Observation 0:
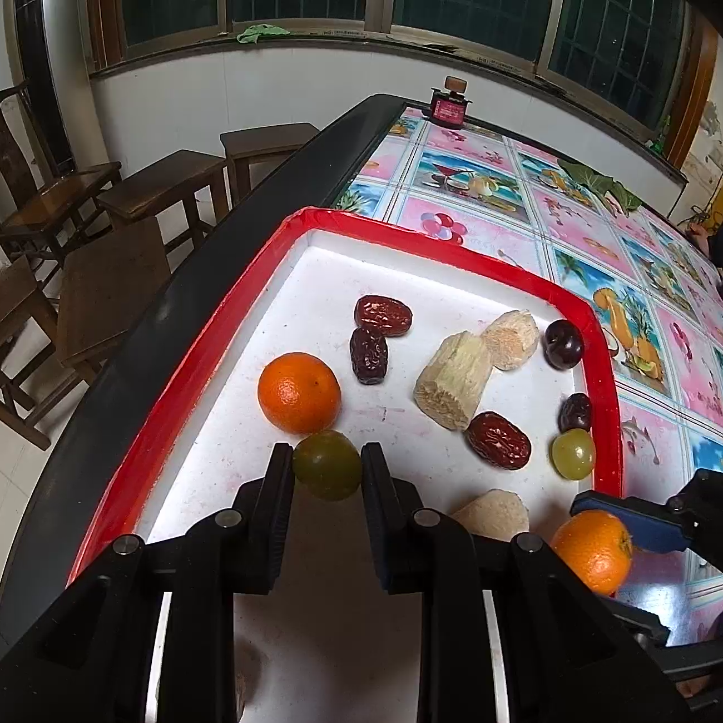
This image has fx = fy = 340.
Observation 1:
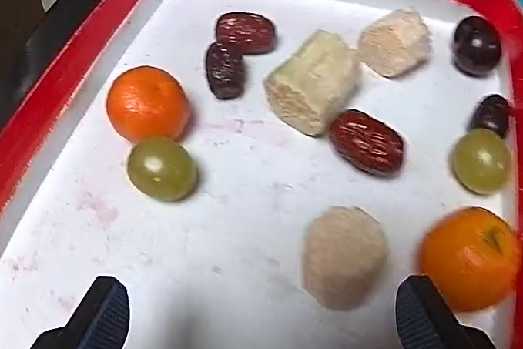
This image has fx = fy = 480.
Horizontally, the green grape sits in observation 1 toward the left.
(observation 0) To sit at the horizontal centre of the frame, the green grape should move left.
